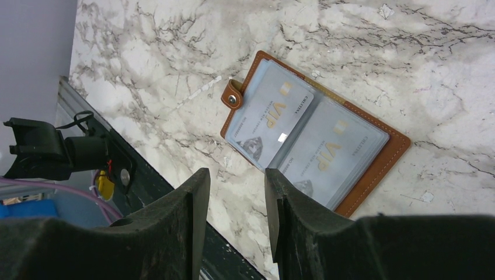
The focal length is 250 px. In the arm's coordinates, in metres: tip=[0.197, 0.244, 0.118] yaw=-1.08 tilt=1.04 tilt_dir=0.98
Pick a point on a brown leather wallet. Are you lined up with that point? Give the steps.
Brown leather wallet: at (396, 147)
Spot straight below the gripper: (307, 160)
Gap right in the picture ≈ 0.068 m
Gap up in the picture ≈ 0.012 m
Picture right, in the arm's axes = (cos(yaw), sin(yaw)) = (cos(-1.08), sin(-1.08)) = (0.471, -0.882)
Picture up, in the arm's axes = (-sin(yaw), cos(yaw)) = (0.882, 0.471)
Move = gap right × picture right + gap up × picture up = 0.068 × (0.471, -0.882) + 0.012 × (0.882, 0.471) = (0.043, -0.054) m
New position = tip + move = (0.197, 0.244) + (0.043, -0.054) = (0.240, 0.190) m
Distance to move = √(0.043² + (-0.054)²) = 0.069 m
Lined up (within 0.02 m)? 0.069 ≥ 0.02, so no
